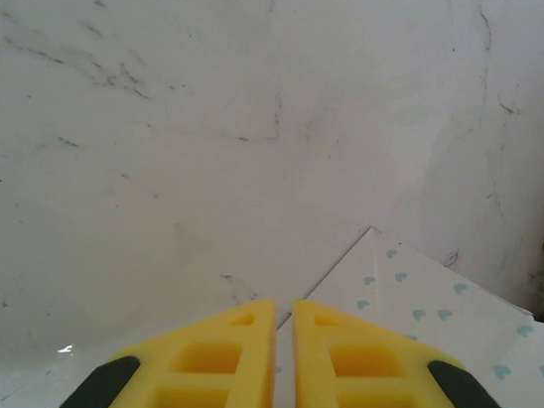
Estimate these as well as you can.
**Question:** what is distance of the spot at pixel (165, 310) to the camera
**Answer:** 10.0 centimetres

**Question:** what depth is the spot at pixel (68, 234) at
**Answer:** 8.2 centimetres

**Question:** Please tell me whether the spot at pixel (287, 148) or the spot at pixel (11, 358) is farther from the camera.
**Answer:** the spot at pixel (287, 148)

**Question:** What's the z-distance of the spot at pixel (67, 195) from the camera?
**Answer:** 7.9 centimetres

